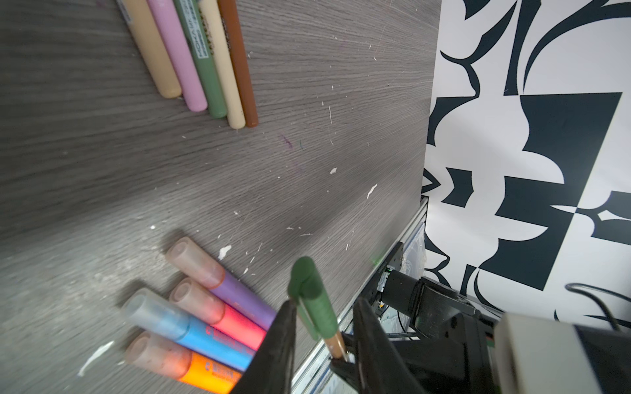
1. how far r the fingers from the brown pen seen at (228, 15)
A rough figure will do. Answer in a sentence.
Measured from the fingertips, the brown pen seen at (228, 15) is 16cm away.
2. nearest to the jaws — the tan pen seen at (172, 86) or the mauve-pink pen cap seen at (187, 256)? Answer in a sentence.
If you compare the tan pen seen at (172, 86) and the mauve-pink pen cap seen at (187, 256), the one nearest the gripper jaws is the mauve-pink pen cap.
3. Horizontal and vertical move so the jaws point at the green cap seen at (305, 289)? A rough figure will do. Answer in a sentence.
The horizontal and vertical correction to target the green cap seen at (305, 289) is 1cm left and 1cm up.
4. How far should the hand move laterally to line up with the red pen seen at (191, 297)? A rough figure will do. Answer in a sentence.
The TCP must translate sideways to align with the red pen seen at (191, 297), by 8cm left.
5. please estimate depth for the green cap seen at (305, 289)
A rough figure will do. Answer in a sentence.
In camera coordinates, the green cap seen at (305, 289) has a depth of 9cm.
